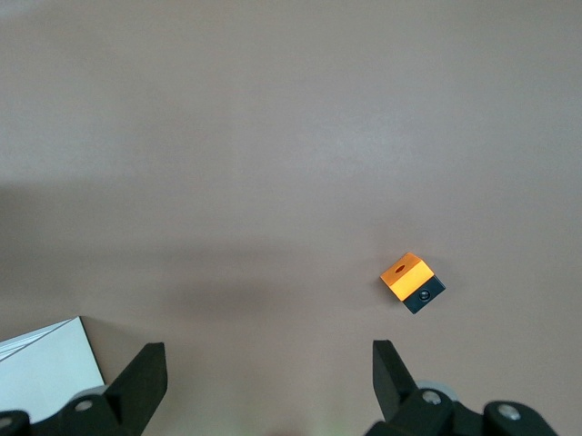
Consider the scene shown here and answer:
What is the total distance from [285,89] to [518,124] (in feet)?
1.392

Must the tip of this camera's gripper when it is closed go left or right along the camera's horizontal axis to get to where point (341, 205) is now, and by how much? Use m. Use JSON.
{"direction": "right", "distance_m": 0.100}

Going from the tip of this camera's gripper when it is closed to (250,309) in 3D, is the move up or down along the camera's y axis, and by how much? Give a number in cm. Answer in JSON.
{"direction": "down", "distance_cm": 11.3}

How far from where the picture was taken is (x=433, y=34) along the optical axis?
2.021 ft

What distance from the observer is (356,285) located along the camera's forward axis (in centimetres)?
66.6

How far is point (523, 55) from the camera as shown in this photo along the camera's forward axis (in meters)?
0.616

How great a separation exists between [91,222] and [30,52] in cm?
32.6

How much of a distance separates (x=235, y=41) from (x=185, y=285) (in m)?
0.461

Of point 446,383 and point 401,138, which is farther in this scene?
point 446,383

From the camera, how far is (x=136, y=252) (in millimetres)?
670

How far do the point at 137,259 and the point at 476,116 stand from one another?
0.681 m

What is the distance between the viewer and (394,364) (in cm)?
12.6

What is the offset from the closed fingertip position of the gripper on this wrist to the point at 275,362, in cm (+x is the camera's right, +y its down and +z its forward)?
(-2.5, 22.1, 52.2)

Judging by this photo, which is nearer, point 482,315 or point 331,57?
point 331,57

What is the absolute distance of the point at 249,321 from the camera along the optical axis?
678mm

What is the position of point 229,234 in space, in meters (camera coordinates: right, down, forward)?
(-0.120, 0.029, 0.663)

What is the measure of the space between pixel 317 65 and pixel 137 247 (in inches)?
18.71

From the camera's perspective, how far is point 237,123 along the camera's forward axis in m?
0.641

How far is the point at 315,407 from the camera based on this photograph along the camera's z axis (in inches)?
27.31

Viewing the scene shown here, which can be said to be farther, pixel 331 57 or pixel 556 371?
pixel 556 371

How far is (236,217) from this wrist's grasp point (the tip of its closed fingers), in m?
0.508

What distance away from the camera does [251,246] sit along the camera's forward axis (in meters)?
0.664

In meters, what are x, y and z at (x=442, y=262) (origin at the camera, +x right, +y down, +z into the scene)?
(0.279, 0.080, 0.657)

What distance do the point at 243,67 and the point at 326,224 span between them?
0.322 meters

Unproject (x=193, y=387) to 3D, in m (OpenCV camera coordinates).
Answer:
(-0.199, 0.335, 0.695)
